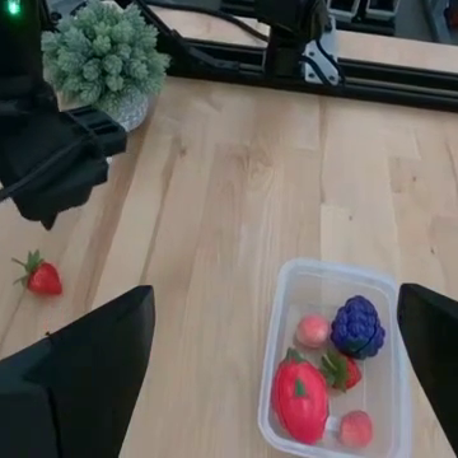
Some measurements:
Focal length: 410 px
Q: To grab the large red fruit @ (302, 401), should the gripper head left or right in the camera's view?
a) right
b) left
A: a) right
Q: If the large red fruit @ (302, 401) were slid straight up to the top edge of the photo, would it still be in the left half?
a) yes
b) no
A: b) no
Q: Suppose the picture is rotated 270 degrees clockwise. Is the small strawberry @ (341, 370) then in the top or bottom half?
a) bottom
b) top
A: b) top
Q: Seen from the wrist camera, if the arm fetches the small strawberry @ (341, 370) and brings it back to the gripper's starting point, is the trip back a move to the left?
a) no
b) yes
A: b) yes
